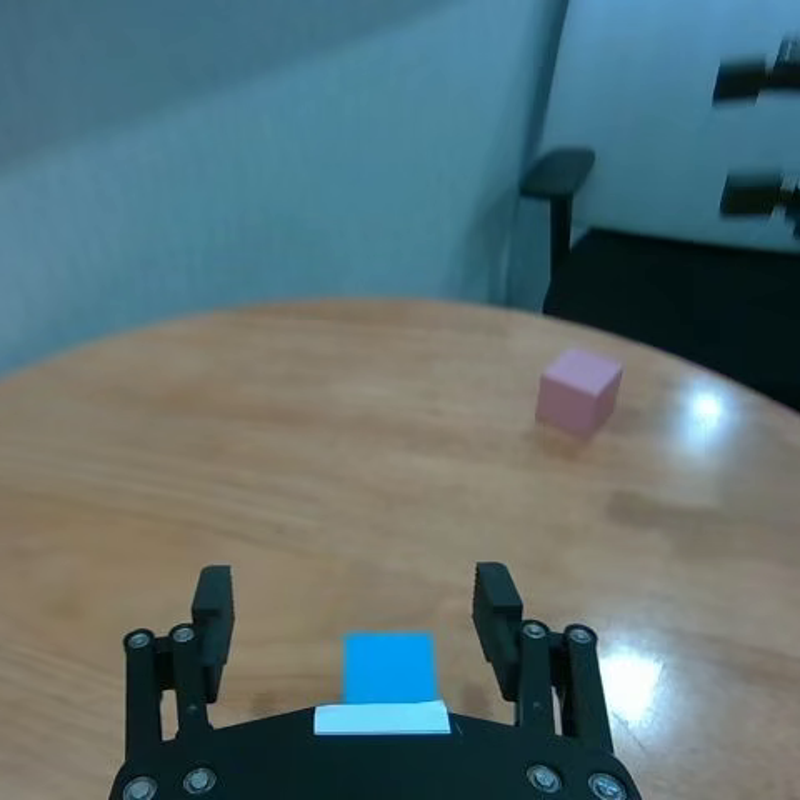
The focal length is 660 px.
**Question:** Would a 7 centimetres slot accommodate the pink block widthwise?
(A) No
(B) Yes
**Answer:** B

